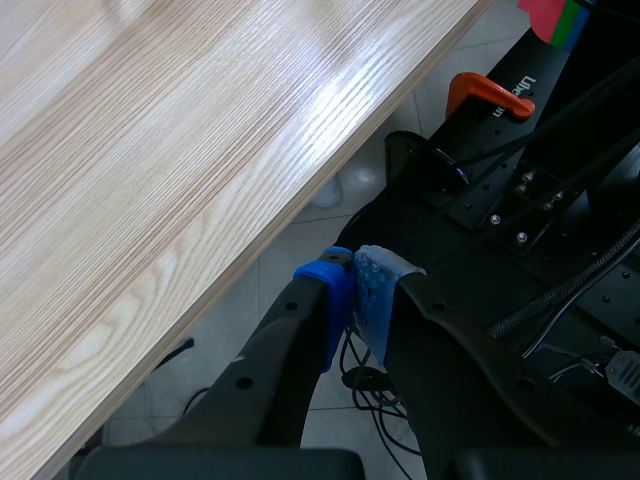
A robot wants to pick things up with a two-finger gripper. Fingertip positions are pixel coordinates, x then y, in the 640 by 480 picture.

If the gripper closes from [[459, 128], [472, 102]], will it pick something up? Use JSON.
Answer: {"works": false, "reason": "misses"}

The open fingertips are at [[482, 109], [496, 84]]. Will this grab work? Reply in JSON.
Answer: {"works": true}

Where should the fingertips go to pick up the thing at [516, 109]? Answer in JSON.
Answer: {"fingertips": [[478, 114], [499, 78]]}

